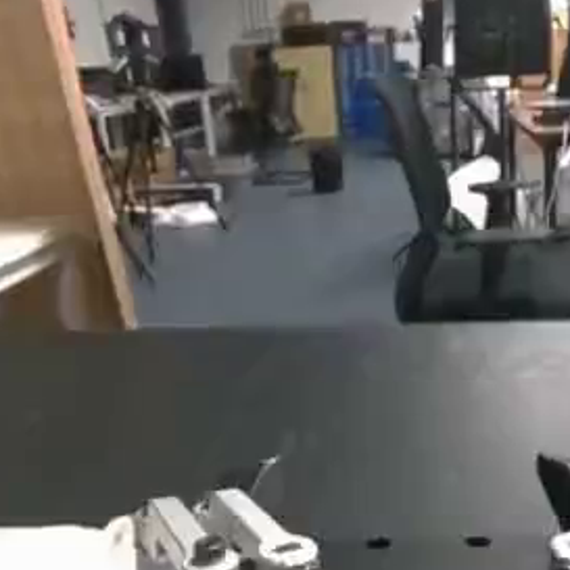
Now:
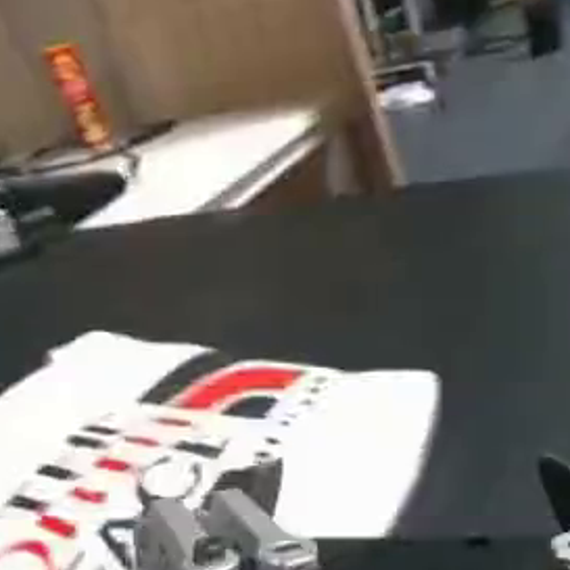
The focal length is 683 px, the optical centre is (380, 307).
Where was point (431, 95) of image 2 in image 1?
[213, 216]
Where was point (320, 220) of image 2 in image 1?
out of view
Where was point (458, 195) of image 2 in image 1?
[125, 346]
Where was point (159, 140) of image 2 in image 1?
out of view
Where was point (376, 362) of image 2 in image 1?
out of view
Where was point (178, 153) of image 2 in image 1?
out of view
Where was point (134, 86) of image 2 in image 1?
out of view
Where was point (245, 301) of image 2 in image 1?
out of view
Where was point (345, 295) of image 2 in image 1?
out of view
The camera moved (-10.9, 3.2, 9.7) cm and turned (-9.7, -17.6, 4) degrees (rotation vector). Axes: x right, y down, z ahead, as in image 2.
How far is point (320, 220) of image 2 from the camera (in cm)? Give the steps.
In image 1: out of view, so can't triangulate
Estimated depth ≈ 66.0 cm
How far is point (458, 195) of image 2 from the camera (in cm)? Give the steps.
In image 1: (125, 346)
Lens distortion: small
Corrected for the turn = (125, 346) rotated by (9.7, 17.6, -4) degrees = (345, 240)
Shift in x = 345 - 458 = -113 px
Pixels from centre = 345 - 380 = -35 px
Depth = (focal length · move right - pixels from centre · move ahead) / shift = (683 · (-10.9) - (-35) · 9.7) / (-113) = (-7444.7 - (-339.5)) / (-113) = -7105.2 / (-113) = 62.9 cm
